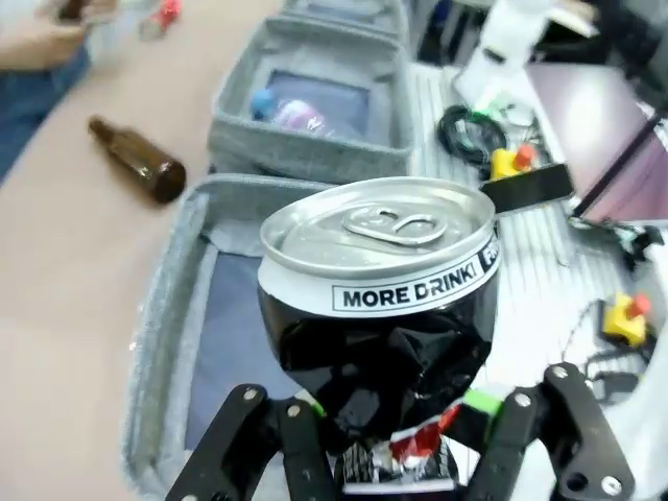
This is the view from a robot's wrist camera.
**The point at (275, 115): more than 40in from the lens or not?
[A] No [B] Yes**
[A] No

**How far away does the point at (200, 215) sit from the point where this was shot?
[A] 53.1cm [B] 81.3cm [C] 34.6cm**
[C] 34.6cm

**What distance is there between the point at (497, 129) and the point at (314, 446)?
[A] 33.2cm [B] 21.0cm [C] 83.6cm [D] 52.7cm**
[C] 83.6cm

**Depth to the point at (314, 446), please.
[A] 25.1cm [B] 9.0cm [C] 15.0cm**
[B] 9.0cm

